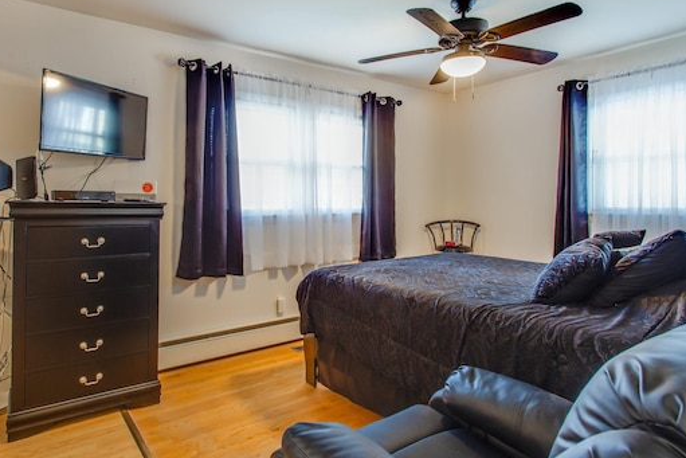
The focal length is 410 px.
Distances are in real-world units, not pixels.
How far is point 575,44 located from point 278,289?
3132mm

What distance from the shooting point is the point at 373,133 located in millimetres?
4019

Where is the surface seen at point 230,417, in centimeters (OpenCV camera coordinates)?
(-64, 106, 235)

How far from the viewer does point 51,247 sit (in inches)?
80.7

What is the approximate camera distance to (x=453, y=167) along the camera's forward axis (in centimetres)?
485

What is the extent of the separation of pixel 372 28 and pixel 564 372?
249 centimetres

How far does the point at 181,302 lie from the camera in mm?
3060

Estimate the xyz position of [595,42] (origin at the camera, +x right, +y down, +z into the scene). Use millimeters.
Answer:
(1959, -1466, 3347)

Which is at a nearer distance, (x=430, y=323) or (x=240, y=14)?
(x=430, y=323)

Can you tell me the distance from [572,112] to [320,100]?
2.17 m

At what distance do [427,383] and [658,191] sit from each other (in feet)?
8.59

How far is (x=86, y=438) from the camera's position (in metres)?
2.06

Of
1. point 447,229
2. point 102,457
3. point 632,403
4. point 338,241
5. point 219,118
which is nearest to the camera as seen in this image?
point 632,403

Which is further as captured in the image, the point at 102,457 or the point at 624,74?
the point at 624,74

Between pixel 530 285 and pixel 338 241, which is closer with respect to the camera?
pixel 530 285

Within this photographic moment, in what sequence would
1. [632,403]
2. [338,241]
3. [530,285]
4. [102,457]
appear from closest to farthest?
[632,403], [102,457], [530,285], [338,241]

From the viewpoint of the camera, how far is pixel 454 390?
4.71 feet

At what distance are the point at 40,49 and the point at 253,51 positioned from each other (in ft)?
4.92

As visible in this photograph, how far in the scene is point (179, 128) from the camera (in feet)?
9.83

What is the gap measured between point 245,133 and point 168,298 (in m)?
1.41

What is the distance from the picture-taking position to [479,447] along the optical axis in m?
1.30

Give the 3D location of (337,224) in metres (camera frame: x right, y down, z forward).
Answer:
(-0.06, -0.04, 3.88)

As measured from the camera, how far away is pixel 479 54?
2558 mm
